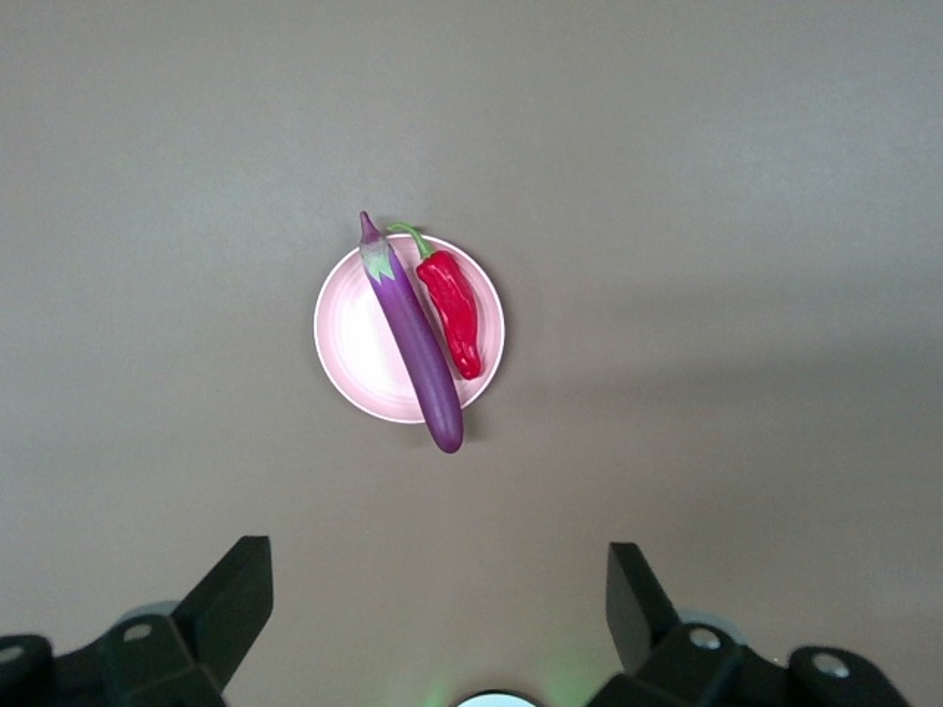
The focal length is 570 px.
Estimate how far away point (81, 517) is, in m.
0.672
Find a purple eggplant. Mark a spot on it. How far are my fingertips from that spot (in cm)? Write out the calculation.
Where the fingertips would meet: at (440, 575), depth ≈ 16.4 cm
Purple eggplant: at (414, 349), depth ≈ 55.8 cm
Ahead = object depth − fingertip depth = 55.8 − 16.4 = 39.4 cm
Right of the fingertips ≈ -5.0 cm
Down from the fingertips ≈ -7.2 cm
Total distance = √(ahead² + right² + down²) = √(39.4² + (-5.0)² + (-7.2)²) = 40.4 cm
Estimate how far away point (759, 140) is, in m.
0.564
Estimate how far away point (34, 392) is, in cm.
64.3
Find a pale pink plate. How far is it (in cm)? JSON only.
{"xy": [349, 346], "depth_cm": 61.0}
